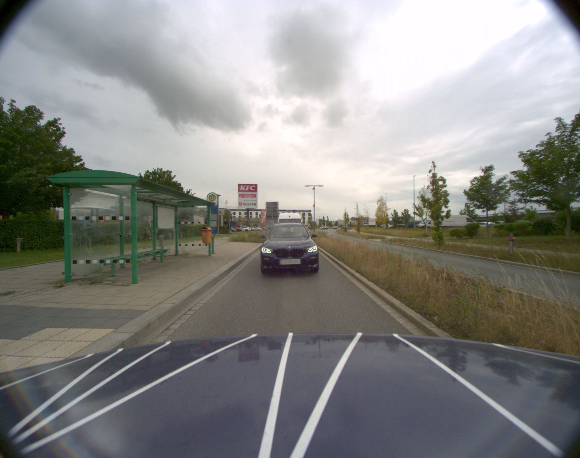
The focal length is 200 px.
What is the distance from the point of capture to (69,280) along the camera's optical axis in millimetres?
4646

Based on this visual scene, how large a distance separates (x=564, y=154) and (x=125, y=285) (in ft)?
76.1

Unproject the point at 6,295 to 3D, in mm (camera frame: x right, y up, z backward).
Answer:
(-5867, -1318, -4191)

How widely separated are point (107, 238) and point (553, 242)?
93.8 feet

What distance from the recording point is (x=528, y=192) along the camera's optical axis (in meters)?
13.9

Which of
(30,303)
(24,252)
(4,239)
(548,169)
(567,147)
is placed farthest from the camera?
(548,169)

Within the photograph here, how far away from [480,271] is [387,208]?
3408 centimetres

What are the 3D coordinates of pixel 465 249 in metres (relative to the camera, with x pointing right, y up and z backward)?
(10.76, -1.12, -12.54)

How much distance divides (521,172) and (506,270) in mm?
12586

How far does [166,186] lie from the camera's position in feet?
56.3

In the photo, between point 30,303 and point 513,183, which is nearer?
point 30,303

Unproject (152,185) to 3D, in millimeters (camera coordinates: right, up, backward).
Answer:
(-12096, 4032, -17785)

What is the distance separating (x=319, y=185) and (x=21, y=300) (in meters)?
27.0

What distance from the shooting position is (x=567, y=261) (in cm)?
788

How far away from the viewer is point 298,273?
23.5 feet

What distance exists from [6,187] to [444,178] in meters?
22.3

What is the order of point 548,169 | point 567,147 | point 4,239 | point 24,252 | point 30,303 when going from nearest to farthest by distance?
point 30,303, point 4,239, point 24,252, point 567,147, point 548,169

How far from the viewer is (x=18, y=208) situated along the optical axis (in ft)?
28.0

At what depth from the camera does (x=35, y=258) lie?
7.75 metres

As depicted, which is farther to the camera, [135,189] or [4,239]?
[4,239]

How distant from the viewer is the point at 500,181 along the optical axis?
17.4 metres

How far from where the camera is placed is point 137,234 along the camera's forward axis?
598 inches

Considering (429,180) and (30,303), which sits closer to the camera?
(30,303)
